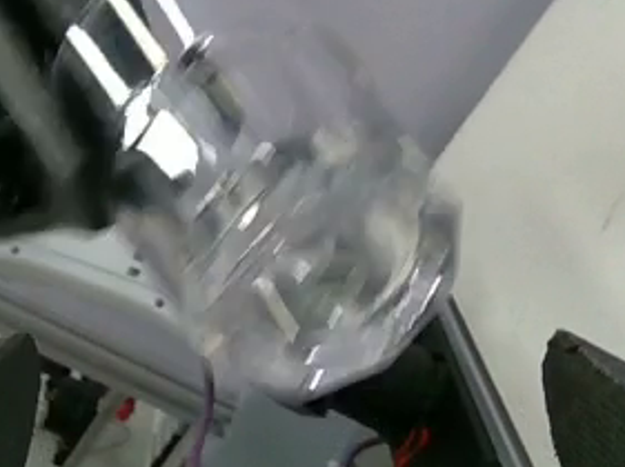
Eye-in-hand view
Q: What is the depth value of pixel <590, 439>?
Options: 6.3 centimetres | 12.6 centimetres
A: 12.6 centimetres
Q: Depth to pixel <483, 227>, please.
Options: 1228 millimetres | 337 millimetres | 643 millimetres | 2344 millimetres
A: 643 millimetres
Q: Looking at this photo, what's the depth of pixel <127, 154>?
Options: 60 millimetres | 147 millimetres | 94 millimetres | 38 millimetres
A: 147 millimetres
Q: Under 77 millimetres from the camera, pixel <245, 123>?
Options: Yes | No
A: No
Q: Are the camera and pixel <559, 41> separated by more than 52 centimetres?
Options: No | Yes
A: Yes
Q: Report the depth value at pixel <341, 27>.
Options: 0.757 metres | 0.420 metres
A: 0.757 metres
